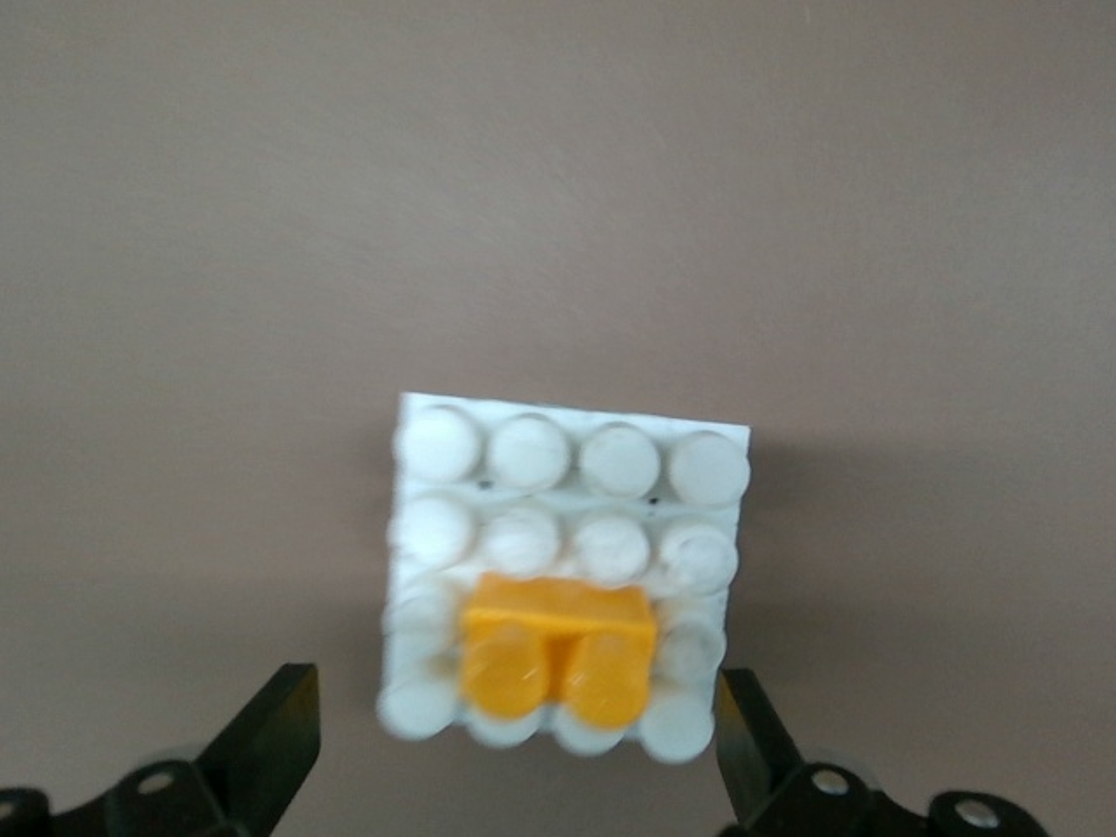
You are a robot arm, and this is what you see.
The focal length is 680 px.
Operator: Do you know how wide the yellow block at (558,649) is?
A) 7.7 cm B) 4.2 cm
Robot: B)
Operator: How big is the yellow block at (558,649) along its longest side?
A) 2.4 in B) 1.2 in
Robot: A)
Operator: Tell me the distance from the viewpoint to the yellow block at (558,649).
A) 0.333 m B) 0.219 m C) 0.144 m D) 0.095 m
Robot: B)
